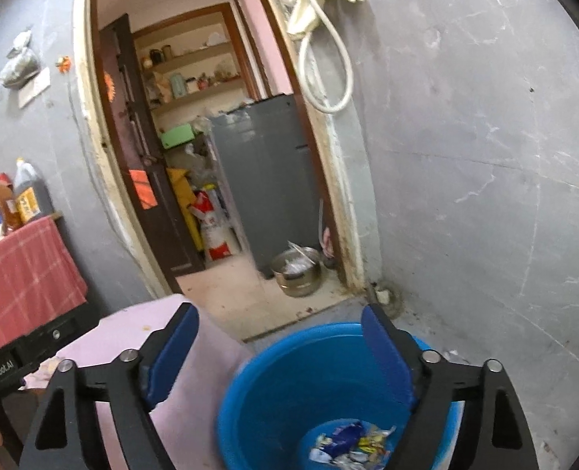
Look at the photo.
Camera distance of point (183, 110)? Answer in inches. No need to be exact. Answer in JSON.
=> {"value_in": 66}
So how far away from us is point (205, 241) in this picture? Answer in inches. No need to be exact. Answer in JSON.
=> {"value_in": 64}
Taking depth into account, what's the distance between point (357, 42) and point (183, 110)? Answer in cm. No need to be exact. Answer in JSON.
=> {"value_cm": 161}
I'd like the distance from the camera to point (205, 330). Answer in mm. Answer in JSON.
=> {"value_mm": 317}
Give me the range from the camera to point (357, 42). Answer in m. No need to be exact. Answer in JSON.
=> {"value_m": 0.54}
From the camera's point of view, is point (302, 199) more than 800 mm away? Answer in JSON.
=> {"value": true}
